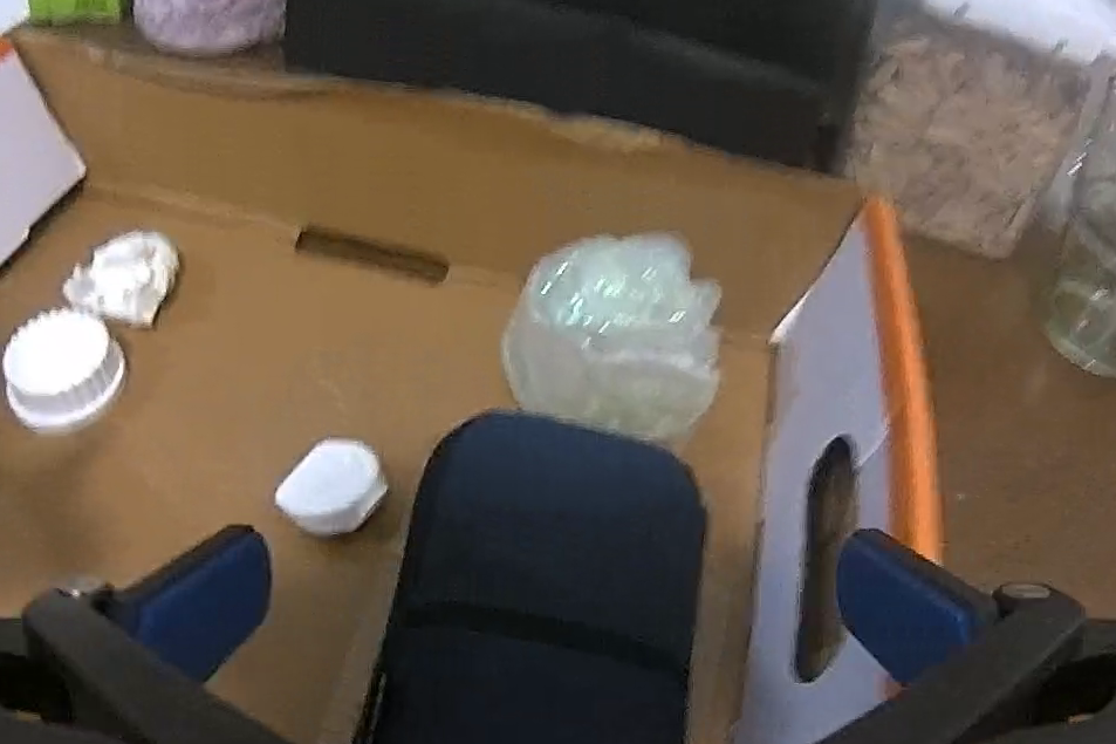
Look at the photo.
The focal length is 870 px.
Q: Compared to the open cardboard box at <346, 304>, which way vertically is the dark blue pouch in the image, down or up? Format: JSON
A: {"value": "down"}
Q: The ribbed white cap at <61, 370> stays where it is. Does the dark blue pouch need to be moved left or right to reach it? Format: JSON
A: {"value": "left"}
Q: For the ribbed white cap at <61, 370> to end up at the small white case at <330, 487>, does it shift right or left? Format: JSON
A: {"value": "right"}
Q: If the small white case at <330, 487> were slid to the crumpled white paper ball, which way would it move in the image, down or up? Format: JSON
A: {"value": "up"}
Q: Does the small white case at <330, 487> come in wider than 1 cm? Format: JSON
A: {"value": true}
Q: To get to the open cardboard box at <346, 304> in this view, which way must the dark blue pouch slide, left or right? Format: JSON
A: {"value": "left"}
